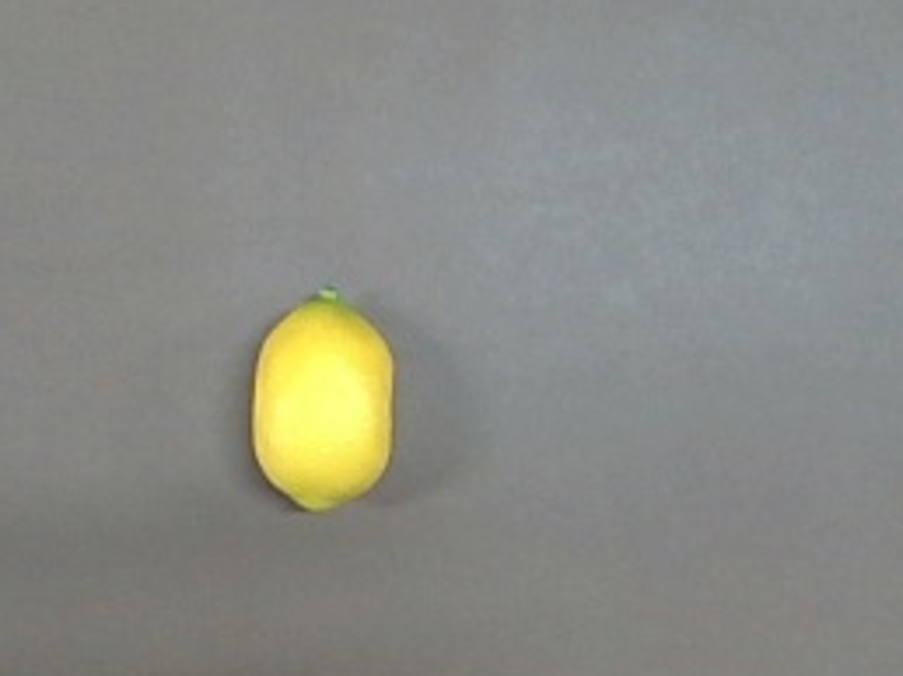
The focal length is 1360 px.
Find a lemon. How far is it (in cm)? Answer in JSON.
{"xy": [323, 359], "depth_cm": 55.4}
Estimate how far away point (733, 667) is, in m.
0.627
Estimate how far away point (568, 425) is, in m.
0.613
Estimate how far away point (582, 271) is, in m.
0.605
